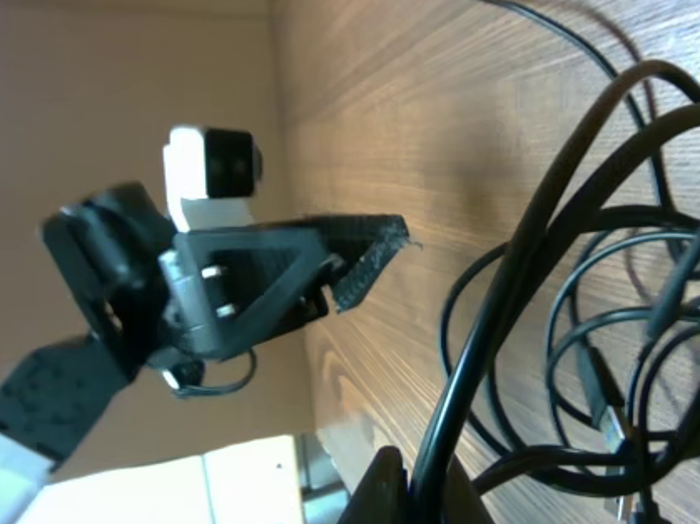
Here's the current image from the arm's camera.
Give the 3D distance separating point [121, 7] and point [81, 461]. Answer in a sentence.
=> The 3D distance between point [121, 7] and point [81, 461] comes to 650 mm.
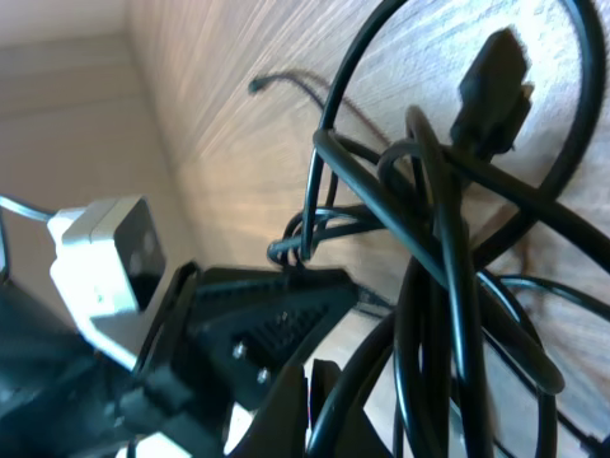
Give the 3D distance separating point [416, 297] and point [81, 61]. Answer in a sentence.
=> The 3D distance between point [416, 297] and point [81, 61] comes to 870 mm.
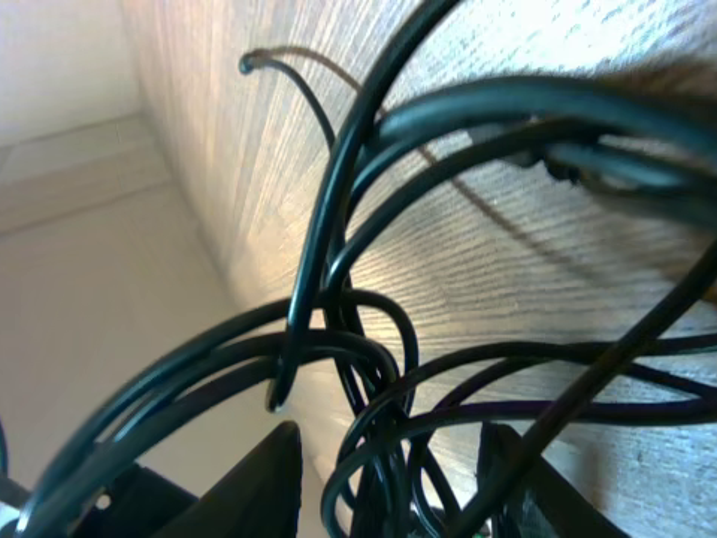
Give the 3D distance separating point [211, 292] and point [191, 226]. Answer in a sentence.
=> The 3D distance between point [211, 292] and point [191, 226] comes to 104 mm.
